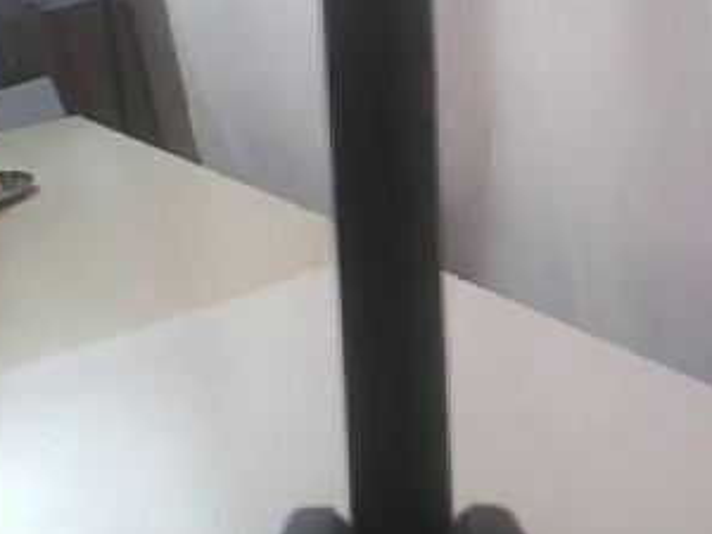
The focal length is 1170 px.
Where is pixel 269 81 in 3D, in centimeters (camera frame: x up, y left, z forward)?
(29.3, 13.7, 186.2)

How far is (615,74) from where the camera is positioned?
0.97 m

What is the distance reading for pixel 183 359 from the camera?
0.99 m

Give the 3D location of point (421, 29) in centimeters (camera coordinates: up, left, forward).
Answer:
(1.9, -0.5, 9.5)

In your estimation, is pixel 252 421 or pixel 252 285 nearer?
pixel 252 421

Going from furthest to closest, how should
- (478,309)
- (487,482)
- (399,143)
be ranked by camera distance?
1. (478,309)
2. (487,482)
3. (399,143)

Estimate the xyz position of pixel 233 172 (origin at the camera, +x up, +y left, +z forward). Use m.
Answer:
(0.177, 0.228, 2.187)

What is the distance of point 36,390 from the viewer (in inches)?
38.55

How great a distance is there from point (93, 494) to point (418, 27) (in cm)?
72.1

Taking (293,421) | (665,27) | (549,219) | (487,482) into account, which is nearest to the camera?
(487,482)

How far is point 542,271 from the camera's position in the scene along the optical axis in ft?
3.83

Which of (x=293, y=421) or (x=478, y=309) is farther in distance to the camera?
(x=478, y=309)

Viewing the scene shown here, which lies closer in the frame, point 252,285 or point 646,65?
point 646,65

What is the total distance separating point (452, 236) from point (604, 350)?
0.49 meters

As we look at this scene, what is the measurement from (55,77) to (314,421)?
2.58 meters

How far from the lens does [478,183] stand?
125.2 cm

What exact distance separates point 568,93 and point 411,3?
98.0cm

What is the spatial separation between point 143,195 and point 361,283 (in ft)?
5.27

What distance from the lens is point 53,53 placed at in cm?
319.3

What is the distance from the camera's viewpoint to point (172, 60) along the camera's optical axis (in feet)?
8.09

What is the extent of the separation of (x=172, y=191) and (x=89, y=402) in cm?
78.2

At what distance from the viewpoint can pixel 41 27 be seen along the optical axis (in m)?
3.24

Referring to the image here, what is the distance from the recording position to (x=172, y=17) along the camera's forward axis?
236.1cm
